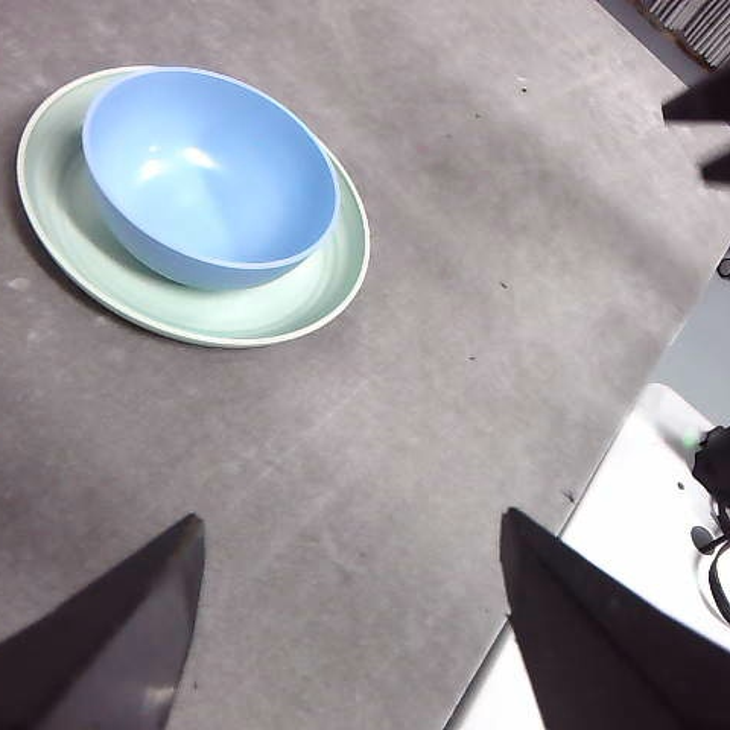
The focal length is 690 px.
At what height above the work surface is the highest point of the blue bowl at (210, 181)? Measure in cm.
5.5cm
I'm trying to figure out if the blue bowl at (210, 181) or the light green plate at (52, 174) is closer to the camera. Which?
the light green plate
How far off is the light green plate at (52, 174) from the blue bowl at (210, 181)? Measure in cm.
9.5cm
